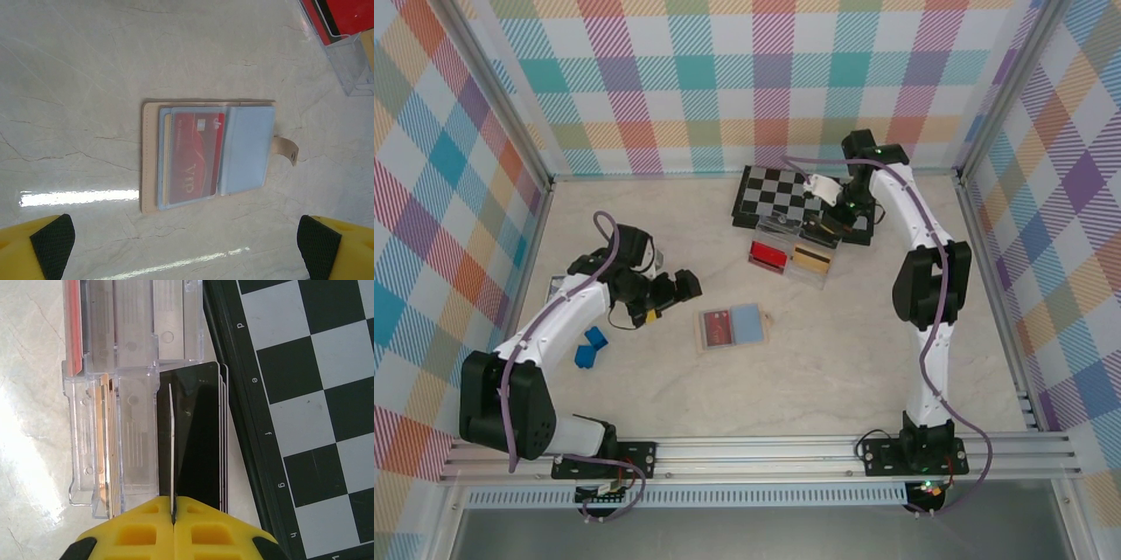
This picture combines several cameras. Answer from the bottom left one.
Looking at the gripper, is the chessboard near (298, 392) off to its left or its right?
Right

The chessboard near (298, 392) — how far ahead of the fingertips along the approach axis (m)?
Approx. 0.097 meters

